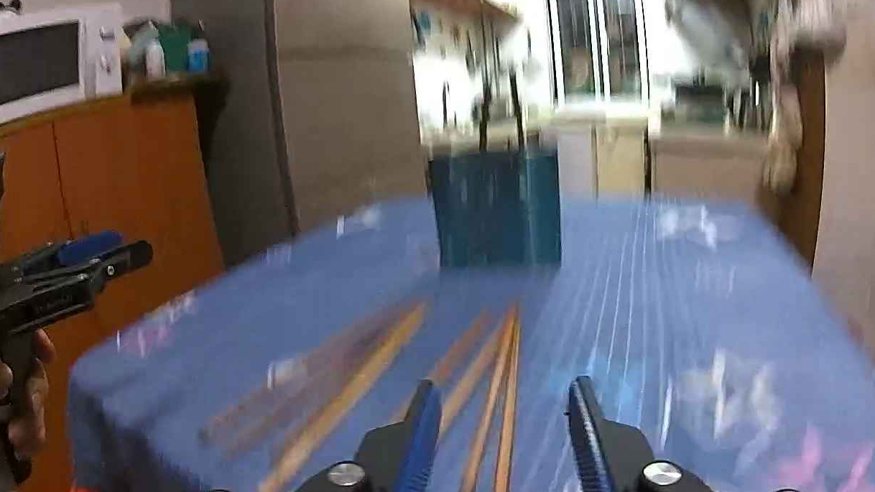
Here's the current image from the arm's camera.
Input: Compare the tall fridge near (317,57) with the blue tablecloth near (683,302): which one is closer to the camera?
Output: the blue tablecloth
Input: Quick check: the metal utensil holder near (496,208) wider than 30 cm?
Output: no
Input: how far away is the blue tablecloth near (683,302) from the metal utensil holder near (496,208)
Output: 21.6 cm
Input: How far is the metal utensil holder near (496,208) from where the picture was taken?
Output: 47.3 cm
